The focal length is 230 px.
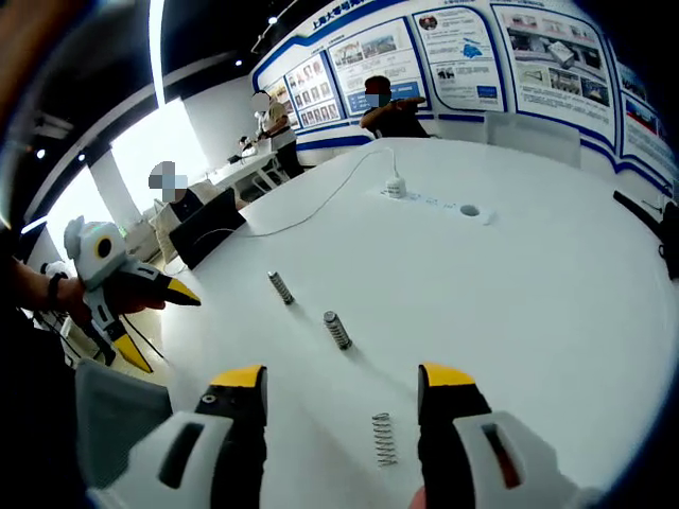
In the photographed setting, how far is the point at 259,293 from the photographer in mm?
352

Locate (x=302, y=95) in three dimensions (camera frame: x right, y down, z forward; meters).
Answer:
(-0.629, -2.586, 2.707)

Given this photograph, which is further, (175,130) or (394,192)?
(175,130)

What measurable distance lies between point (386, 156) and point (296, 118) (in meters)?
3.338

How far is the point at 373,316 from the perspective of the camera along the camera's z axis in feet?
0.853

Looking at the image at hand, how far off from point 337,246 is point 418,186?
0.876 feet

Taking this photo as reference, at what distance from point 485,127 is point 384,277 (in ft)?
2.804

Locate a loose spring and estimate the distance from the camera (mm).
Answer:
(382, 437), 152 mm

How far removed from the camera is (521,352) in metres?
0.163

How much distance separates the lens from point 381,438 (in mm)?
151

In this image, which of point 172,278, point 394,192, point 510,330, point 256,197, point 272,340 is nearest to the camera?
point 510,330

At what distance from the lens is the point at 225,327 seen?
0.311 m

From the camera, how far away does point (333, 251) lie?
380 mm

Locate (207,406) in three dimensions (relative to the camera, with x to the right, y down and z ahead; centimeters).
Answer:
(-5.3, 5.6, 6.1)

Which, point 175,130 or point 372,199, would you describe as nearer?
point 372,199

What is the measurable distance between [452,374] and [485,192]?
458 millimetres

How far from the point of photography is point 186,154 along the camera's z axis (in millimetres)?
3096

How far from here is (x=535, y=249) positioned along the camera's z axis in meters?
0.250
